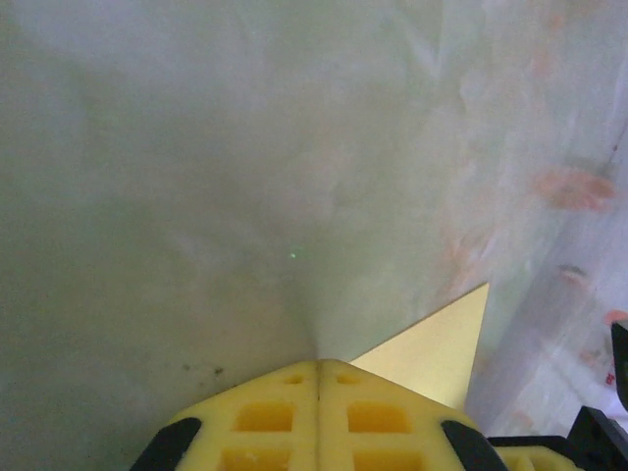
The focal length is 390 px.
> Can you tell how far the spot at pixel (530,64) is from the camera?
Approx. 12.3 centimetres
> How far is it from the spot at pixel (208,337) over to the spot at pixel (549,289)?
Approx. 20.8 centimetres
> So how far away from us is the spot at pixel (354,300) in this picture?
Approx. 9.7 centimetres
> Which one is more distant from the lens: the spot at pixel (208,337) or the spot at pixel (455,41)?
The spot at pixel (455,41)
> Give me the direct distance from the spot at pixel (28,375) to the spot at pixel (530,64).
Approx. 15.0 centimetres
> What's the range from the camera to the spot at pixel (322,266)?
Approx. 8.6 centimetres
